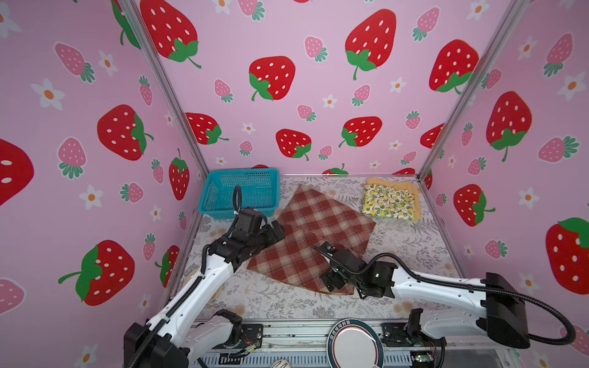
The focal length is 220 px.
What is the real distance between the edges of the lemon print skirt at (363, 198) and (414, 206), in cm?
24.5
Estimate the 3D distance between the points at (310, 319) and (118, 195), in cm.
73.9
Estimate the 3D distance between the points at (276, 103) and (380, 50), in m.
0.445
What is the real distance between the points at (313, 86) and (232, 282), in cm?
84.8
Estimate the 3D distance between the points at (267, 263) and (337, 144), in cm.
66.4
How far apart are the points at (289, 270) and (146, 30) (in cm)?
97.6
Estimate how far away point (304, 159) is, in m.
1.190
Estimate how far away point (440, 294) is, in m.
0.473
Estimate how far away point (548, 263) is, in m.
0.618
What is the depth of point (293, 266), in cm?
89.8
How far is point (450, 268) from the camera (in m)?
0.911
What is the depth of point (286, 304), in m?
0.824
